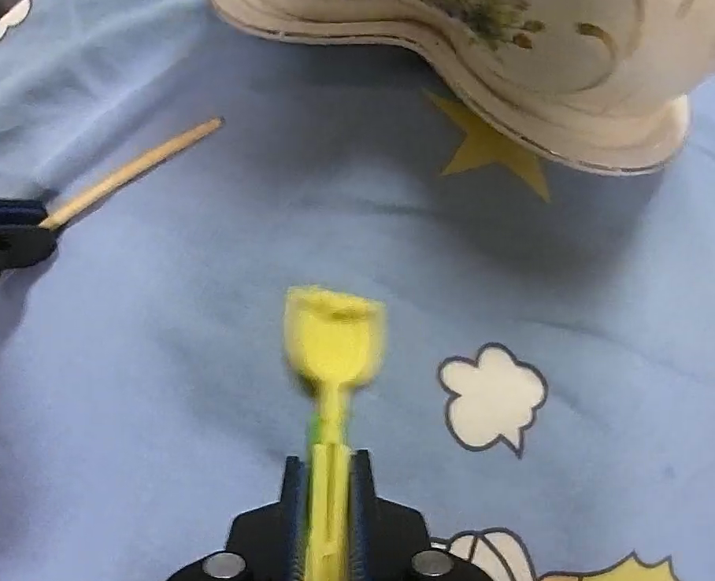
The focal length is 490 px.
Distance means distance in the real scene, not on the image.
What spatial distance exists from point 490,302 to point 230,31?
0.138 m

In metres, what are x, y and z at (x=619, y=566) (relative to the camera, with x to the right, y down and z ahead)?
(0.079, 0.078, 0.111)

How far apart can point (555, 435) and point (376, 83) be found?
0.415 feet

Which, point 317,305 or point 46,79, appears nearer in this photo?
point 317,305

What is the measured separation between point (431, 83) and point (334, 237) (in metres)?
0.069

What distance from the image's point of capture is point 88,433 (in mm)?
121

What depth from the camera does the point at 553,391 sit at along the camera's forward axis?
128 mm

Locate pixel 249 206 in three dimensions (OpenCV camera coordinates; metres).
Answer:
(-0.032, -0.026, 0.143)

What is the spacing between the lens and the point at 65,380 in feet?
0.413

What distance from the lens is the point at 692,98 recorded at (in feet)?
0.532

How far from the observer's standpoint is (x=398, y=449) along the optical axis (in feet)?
0.403

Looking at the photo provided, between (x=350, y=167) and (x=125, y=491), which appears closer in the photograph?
(x=125, y=491)

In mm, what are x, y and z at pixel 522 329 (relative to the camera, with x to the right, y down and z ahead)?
(47, 10, 134)

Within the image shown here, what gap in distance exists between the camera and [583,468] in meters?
0.121

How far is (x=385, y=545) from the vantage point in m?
0.081

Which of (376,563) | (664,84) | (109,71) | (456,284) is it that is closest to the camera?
(376,563)

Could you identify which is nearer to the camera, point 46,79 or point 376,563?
point 376,563

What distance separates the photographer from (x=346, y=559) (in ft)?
0.324

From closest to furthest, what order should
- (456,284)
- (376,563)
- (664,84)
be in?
(376,563)
(664,84)
(456,284)

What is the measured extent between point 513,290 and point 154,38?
0.535ft

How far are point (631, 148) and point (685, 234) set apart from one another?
43 millimetres

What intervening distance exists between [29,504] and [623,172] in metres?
0.208

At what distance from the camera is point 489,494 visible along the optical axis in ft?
0.392
